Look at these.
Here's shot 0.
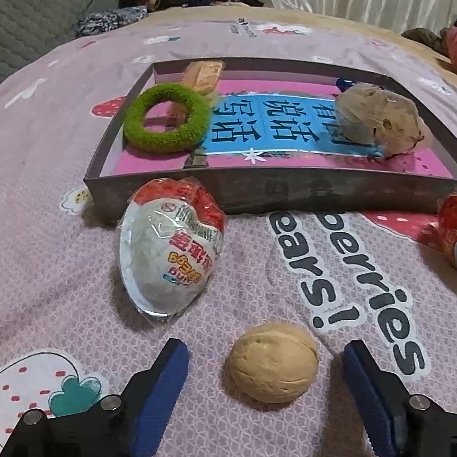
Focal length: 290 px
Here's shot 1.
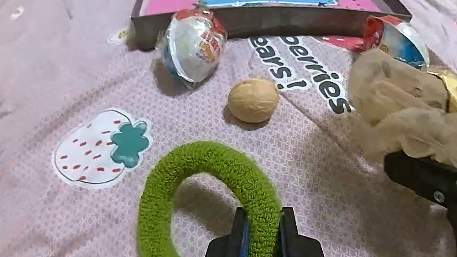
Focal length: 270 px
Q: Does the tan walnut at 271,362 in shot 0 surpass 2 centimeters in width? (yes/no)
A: yes
